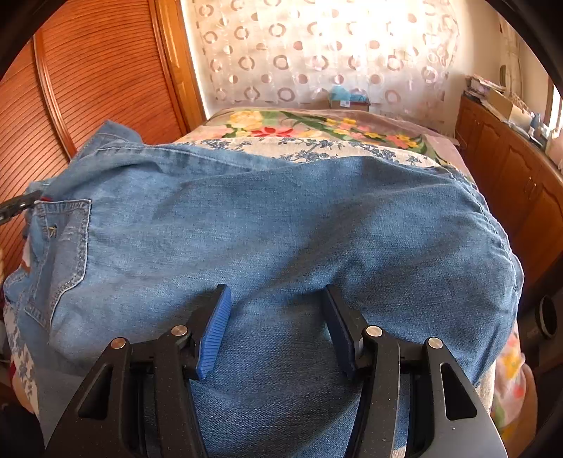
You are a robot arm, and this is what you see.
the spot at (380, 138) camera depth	84.6 centimetres
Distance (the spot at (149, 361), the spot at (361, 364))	7.7 centimetres
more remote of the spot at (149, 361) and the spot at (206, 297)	the spot at (206, 297)
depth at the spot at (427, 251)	10.8 centimetres
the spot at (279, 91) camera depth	164.1 centimetres
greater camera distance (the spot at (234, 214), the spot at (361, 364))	the spot at (234, 214)
